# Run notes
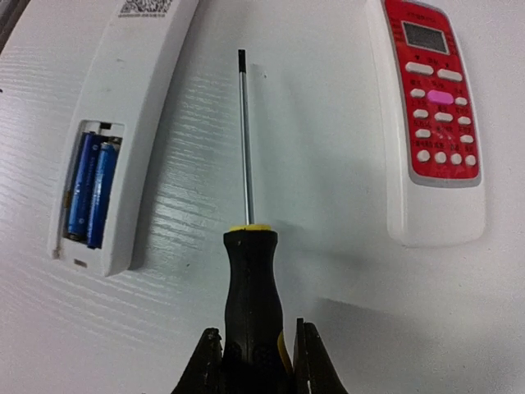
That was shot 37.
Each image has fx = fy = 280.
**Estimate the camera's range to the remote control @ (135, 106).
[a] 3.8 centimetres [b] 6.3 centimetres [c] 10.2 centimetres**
[c] 10.2 centimetres

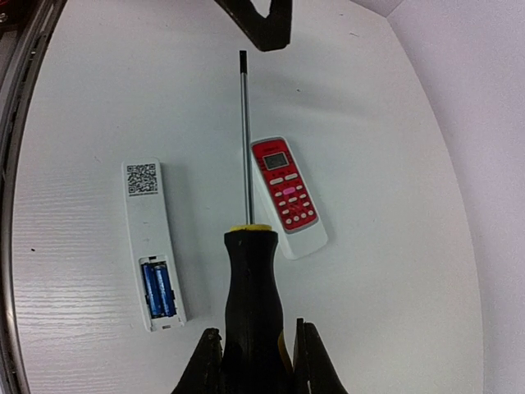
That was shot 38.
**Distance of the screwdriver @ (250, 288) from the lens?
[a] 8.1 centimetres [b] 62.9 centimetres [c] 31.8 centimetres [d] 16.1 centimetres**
[a] 8.1 centimetres

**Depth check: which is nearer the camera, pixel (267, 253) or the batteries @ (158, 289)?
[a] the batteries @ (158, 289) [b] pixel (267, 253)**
[b] pixel (267, 253)

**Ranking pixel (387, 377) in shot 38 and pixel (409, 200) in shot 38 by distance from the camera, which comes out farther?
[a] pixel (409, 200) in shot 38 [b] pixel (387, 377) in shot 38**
[a] pixel (409, 200) in shot 38

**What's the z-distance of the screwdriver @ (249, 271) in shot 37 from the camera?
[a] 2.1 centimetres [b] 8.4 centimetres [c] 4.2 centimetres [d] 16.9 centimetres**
[b] 8.4 centimetres

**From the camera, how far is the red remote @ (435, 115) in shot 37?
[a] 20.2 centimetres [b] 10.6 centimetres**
[b] 10.6 centimetres

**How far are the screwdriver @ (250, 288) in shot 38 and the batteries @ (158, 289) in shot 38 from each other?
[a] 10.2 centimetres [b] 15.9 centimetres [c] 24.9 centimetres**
[b] 15.9 centimetres

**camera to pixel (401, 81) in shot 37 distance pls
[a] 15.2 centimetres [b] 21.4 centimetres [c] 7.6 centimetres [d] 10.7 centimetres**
[d] 10.7 centimetres

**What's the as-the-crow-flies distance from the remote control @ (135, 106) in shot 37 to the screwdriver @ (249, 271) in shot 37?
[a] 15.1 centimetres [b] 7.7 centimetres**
[b] 7.7 centimetres

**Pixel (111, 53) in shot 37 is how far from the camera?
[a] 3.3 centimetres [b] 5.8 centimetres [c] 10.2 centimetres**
[c] 10.2 centimetres

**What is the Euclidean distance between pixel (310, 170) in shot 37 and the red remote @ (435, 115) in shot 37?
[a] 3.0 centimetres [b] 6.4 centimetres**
[b] 6.4 centimetres

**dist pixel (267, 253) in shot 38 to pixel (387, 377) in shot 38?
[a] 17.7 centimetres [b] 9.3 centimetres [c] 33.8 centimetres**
[c] 33.8 centimetres

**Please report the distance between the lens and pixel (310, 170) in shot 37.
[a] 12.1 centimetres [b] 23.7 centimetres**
[a] 12.1 centimetres

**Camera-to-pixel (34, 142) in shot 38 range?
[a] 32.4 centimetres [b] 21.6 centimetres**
[b] 21.6 centimetres

